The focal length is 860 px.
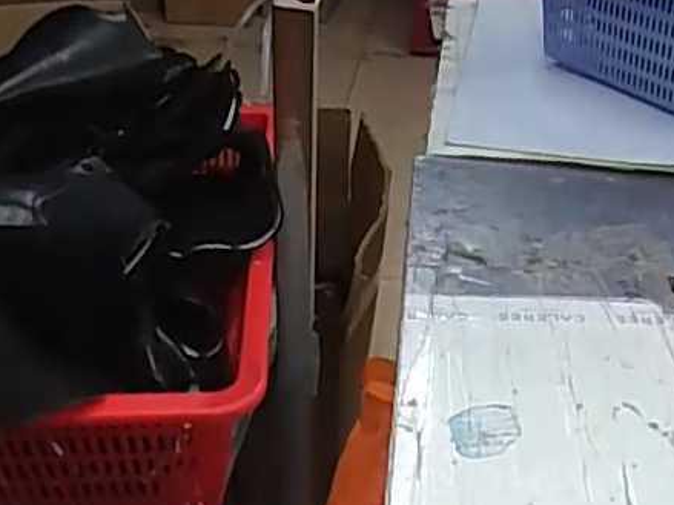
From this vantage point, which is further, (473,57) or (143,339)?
(473,57)

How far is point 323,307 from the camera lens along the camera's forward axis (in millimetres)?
1273

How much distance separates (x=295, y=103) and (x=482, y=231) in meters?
0.256

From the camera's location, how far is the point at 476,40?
3.904 feet

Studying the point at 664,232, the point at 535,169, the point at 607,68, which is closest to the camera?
the point at 664,232

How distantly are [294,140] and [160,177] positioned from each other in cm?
19.1

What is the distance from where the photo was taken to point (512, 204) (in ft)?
2.769

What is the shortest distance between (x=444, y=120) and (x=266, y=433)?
467 millimetres

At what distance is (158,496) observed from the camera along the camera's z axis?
0.635 meters

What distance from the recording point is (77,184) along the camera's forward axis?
2.386 feet

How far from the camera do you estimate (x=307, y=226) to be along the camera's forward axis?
695 millimetres

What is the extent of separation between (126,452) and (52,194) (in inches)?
8.95

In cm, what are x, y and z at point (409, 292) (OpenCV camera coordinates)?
(6.2, 3.4, 73.4)

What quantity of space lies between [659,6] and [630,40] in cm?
6.2

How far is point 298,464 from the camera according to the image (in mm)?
1133

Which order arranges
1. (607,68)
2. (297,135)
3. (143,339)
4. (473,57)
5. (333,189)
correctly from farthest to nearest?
(333,189) > (473,57) > (607,68) > (297,135) > (143,339)

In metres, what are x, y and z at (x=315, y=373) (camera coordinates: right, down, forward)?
(-0.019, 0.110, 0.784)

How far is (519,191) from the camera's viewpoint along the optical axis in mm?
878

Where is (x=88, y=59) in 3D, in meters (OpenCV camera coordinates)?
(-0.225, -0.176, 0.801)

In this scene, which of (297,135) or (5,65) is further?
(5,65)

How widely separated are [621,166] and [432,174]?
20.9 centimetres

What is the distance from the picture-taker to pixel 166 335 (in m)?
0.658

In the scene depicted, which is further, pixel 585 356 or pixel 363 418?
pixel 363 418
